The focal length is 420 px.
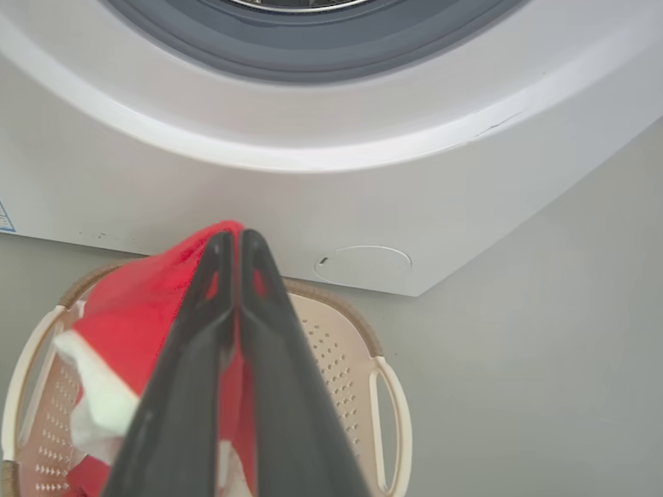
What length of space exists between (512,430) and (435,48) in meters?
0.509

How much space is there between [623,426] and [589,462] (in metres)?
0.092

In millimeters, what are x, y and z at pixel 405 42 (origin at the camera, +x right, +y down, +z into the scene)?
(51, -142, 295)

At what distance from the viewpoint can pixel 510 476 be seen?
22.63 inches

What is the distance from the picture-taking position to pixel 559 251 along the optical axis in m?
0.821

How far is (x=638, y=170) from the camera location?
105.3 cm

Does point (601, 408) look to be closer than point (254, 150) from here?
No

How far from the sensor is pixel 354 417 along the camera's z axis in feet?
1.380

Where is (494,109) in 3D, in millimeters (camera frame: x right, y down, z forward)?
(125, -109, 348)

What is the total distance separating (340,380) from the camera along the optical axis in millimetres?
449

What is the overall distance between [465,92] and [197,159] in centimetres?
22.3

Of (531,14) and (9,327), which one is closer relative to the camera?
(531,14)

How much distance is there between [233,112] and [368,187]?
14.2 cm

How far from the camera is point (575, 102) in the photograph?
1.081 ft

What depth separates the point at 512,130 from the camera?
1.145 feet

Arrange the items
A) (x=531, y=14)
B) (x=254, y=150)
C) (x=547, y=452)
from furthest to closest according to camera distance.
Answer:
(x=547, y=452) > (x=254, y=150) > (x=531, y=14)

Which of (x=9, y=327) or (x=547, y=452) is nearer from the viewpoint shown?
(x=9, y=327)

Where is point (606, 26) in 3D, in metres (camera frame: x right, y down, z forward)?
(0.179, -0.146, 0.298)

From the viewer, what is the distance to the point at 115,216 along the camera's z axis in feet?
1.402

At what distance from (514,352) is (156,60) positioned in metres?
0.618

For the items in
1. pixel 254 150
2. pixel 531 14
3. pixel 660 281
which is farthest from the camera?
pixel 660 281

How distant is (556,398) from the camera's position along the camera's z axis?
66.0 centimetres

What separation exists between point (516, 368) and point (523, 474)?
137mm
